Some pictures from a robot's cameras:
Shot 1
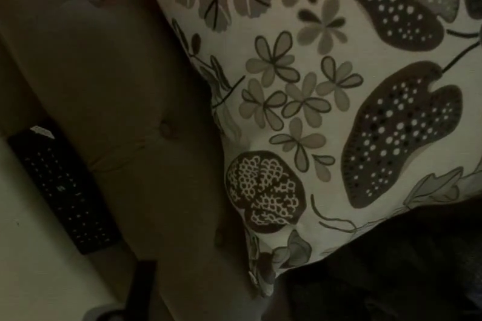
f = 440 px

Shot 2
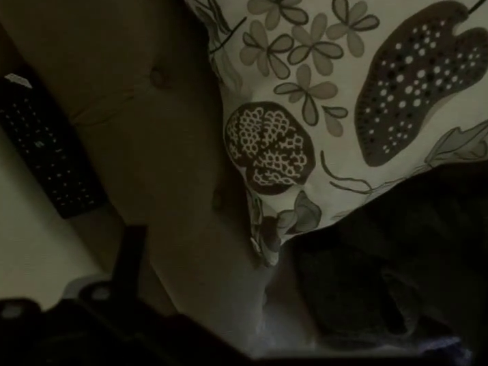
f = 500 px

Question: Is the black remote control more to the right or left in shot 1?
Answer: left

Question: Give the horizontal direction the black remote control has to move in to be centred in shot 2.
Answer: right

